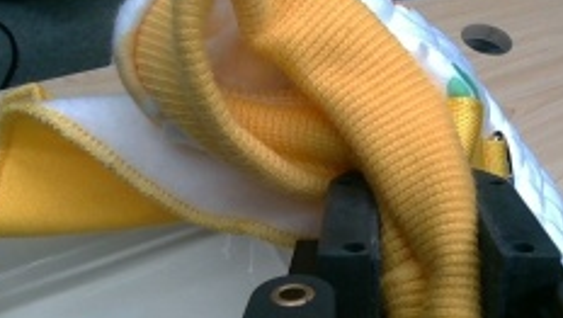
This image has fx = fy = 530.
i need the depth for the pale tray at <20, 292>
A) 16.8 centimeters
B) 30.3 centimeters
B)
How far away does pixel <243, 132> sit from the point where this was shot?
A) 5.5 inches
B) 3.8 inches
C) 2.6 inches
B)
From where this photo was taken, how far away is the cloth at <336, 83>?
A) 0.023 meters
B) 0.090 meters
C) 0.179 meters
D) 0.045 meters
B)
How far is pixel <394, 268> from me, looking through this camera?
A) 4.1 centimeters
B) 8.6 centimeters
B)
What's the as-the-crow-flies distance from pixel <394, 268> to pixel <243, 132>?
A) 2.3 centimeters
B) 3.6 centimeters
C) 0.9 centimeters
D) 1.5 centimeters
B)
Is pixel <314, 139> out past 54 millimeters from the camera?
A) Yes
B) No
A)
